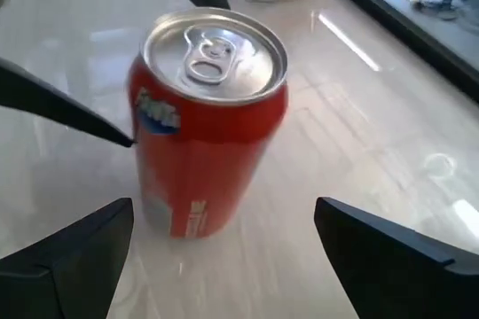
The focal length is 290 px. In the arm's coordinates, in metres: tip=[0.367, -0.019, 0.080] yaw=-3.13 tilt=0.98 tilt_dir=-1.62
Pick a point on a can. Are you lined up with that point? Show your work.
Can: pixel (208, 88)
Going straight down, the gripper lands at: (205, 268)
Offset right in the image ≈ -0.011 m
Offset up in the image ≈ 0.033 m
Image right, in the arm's axes = (cos(yaw), sin(yaw)) = (cos(-3.13), sin(-3.13)) = (-1.000, -0.012)
Image up, in the arm's axes = (-sin(yaw), cos(yaw)) = (0.012, -1.000)
Move = offset right × image right + offset up × image up = -0.011 × (-1.000, -0.012) + 0.033 × (0.012, -1.000) = (0.011, -0.033) m
Target = tip + move = (0.367, -0.019) + (0.011, -0.033) = (0.378, -0.052) m
Length of the move = √(0.011² + (-0.033)²) = 0.035 m
Lined up (within 0.02 m)? 0.035 ≥ 0.02, so no
